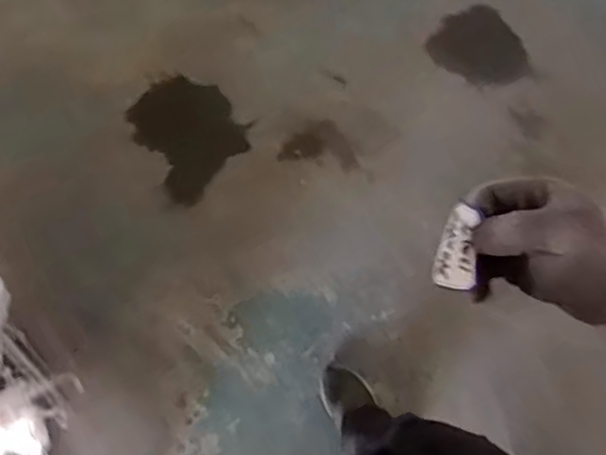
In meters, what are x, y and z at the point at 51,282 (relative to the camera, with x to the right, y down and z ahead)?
(-0.644, 0.141, 1.564)

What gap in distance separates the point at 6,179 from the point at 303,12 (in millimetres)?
976

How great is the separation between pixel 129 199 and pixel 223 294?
1.286 feet

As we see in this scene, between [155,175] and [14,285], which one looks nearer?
[14,285]

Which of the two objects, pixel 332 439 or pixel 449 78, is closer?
pixel 332 439

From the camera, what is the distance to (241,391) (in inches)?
58.25

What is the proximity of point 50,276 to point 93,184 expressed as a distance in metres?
0.29

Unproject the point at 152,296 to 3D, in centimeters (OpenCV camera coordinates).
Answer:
(-39.8, 18.1, 160.7)

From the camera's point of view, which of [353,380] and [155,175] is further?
[155,175]

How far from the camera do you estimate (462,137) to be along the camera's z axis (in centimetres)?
184.8

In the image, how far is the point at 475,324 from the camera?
156.3 centimetres

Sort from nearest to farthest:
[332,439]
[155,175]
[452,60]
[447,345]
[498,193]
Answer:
[498,193], [332,439], [447,345], [155,175], [452,60]

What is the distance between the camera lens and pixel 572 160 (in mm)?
1750

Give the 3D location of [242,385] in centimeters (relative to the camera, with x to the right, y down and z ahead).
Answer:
(-14.7, 38.3, 148.5)

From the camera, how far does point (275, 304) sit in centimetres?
156.4

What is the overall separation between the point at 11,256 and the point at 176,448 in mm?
643

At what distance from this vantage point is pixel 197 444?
1450 mm

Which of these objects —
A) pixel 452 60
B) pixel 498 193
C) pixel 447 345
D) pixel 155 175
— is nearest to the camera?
pixel 498 193

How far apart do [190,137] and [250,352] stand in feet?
2.16

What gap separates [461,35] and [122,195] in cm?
128.6

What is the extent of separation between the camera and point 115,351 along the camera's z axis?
5.002ft

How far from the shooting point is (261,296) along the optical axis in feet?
5.15

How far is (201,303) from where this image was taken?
1.59m
